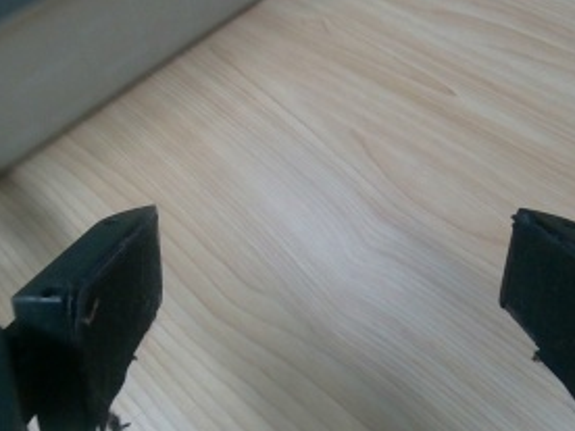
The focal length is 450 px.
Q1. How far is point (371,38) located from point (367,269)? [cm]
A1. It's about 15.7 centimetres.

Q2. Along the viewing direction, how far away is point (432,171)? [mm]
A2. Estimated at 224 millimetres.

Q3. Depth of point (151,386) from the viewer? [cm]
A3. That's 18.1 centimetres.

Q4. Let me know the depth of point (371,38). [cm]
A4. 28.0 centimetres, roughly.

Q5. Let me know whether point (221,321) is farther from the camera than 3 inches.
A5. yes

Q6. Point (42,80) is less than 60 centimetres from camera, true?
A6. yes

